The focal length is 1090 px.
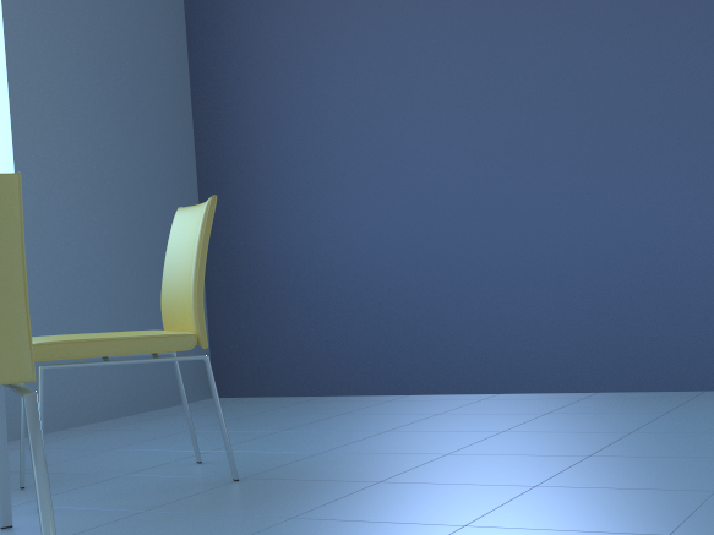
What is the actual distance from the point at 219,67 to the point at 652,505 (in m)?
3.16

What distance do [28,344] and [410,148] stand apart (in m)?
2.43

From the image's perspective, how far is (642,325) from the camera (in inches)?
148

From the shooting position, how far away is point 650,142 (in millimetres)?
3716

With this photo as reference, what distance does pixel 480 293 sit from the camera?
4.07m

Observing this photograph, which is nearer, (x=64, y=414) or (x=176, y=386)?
(x=64, y=414)

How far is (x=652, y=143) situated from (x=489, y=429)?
123 centimetres

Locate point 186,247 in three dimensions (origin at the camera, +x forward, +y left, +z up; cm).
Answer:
(283, 43, 5)

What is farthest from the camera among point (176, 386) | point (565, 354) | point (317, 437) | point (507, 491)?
point (176, 386)

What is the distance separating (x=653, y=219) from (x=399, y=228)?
39.9 inches

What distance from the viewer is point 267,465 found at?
2.87 metres

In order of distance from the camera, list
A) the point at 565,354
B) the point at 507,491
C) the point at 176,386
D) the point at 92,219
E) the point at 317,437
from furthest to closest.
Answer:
the point at 176,386 → the point at 92,219 → the point at 565,354 → the point at 317,437 → the point at 507,491

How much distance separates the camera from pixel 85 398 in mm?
4125

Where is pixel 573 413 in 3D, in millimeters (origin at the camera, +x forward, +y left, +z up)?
(3374, -683, -460)

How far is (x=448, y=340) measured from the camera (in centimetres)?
415

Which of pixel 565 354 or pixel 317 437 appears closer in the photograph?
pixel 317 437

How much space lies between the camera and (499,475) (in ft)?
8.07

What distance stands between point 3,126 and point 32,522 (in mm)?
1938

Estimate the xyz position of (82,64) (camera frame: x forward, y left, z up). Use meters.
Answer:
(4.24, 1.03, 0.77)

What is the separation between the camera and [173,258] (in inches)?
115

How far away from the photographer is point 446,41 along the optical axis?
4117 mm

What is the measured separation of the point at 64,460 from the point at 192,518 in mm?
1101
